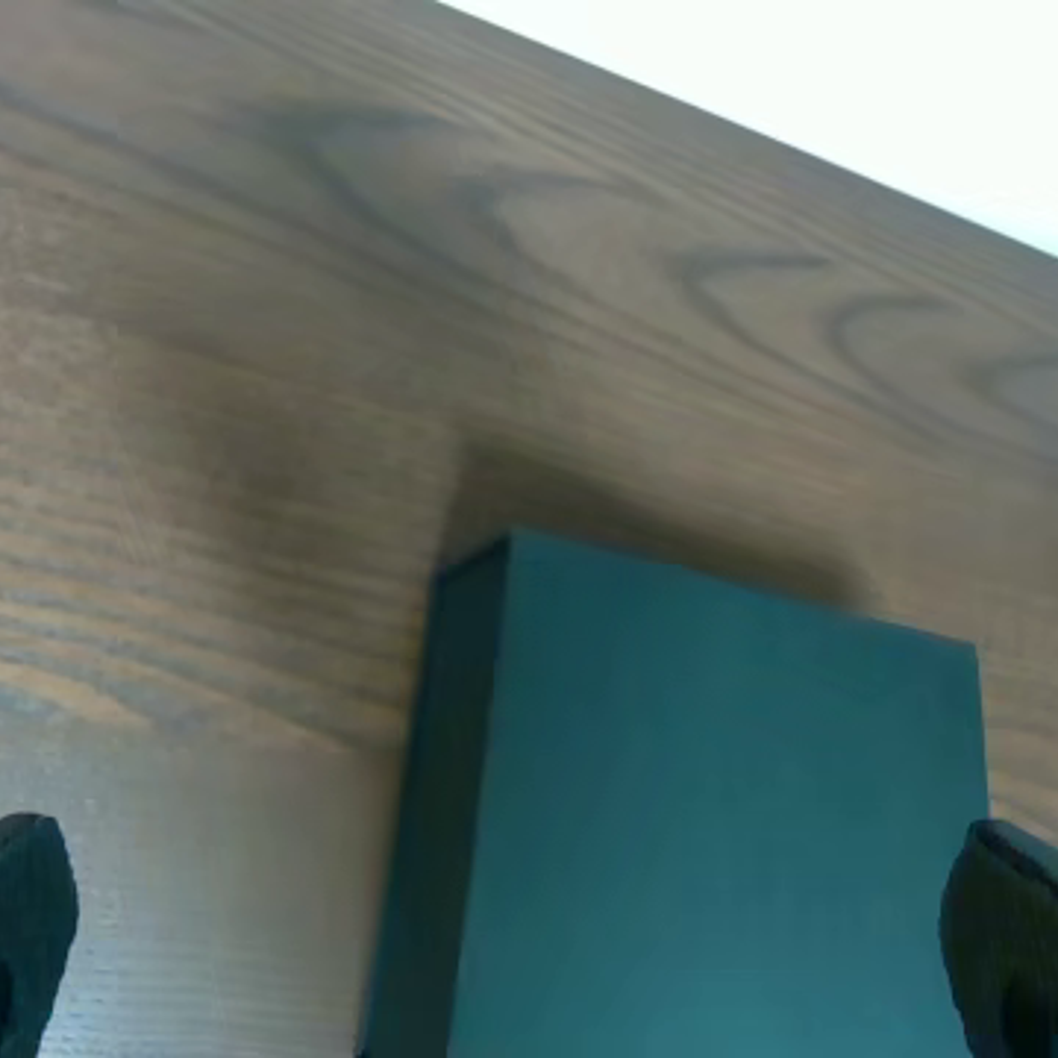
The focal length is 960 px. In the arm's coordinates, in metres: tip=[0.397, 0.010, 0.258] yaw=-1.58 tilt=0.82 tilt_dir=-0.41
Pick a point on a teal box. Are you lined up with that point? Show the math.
Teal box: pixel (700, 783)
Going straight down, the gripper lands at: (196, 821)
Offset right in the picture ≈ 0.147 m
Offset up in the picture ≈ 0.014 m
Picture right, in the arm's axes = (cos(yaw), sin(yaw)) = (cos(-1.58), sin(-1.58)) = (-0.009, -1.000)
Picture up, in the arm's axes = (-sin(yaw), cos(yaw)) = (1.000, -0.009)
Move = offset right * picture right + offset up * picture up = 0.147 * (-0.009, -1.000) + 0.014 * (1.000, -0.009) = (0.013, -0.147) m
Target = tip + move = (0.397, 0.010) + (0.013, -0.147) = (0.410, -0.137) m
Length of the move = sqrt(0.013^2 + (-0.147)^2) = 0.148 m
Lined up (within 0.02 m)? 0.148 >= 0.02, so no
